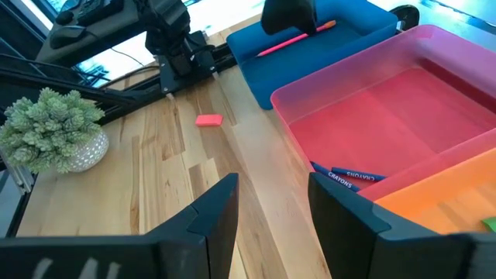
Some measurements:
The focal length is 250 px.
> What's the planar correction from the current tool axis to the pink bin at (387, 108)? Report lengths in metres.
Right 0.188 metres, down 0.030 metres
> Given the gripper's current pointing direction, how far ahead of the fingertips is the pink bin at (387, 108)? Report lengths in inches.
10.4 inches
